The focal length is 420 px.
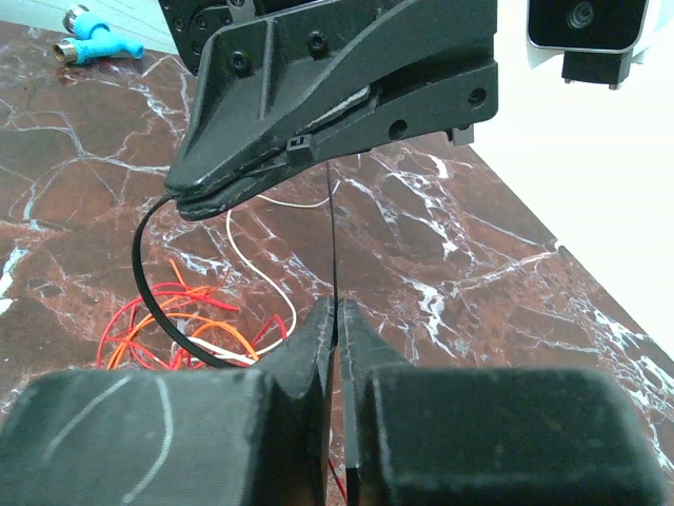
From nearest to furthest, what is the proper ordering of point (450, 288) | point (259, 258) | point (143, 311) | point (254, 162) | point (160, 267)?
point (254, 162)
point (143, 311)
point (160, 267)
point (259, 258)
point (450, 288)

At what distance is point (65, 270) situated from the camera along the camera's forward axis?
0.296 m

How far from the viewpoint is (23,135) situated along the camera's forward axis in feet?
1.241

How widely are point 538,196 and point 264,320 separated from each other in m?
0.509

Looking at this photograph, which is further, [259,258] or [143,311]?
[259,258]

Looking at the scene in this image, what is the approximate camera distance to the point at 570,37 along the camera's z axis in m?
0.151

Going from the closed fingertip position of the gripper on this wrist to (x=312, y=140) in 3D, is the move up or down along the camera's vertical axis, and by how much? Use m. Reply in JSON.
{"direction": "up", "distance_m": 0.053}

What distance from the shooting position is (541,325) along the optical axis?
1.439ft

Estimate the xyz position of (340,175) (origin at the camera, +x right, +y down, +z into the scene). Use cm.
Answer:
(0.1, -10.0, 51.6)

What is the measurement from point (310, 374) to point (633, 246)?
59.1 cm

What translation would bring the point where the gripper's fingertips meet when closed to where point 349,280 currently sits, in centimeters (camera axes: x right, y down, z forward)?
(1.4, 0.5, 23.9)

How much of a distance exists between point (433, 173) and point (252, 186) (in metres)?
0.527

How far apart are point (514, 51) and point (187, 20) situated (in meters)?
0.638

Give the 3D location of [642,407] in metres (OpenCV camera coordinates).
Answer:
(0.297, 0.148, 0.400)

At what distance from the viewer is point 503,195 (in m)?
0.636

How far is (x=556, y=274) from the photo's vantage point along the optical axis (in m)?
0.521

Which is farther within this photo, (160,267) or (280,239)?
(280,239)

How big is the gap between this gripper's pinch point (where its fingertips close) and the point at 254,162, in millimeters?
58

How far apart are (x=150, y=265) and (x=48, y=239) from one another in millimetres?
75

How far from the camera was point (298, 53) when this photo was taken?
0.495ft

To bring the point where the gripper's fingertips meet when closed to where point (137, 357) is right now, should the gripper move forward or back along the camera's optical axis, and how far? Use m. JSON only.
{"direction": "forward", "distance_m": 0.119}

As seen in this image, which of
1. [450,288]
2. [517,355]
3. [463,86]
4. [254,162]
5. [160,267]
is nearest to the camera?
[254,162]

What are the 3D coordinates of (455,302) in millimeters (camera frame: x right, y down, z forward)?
(117, 46, 418)

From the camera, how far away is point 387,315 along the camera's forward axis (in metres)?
0.372

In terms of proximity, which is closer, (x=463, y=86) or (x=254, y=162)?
(x=254, y=162)

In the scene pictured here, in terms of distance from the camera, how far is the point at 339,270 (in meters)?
0.394

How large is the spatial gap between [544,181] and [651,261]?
18.9 cm
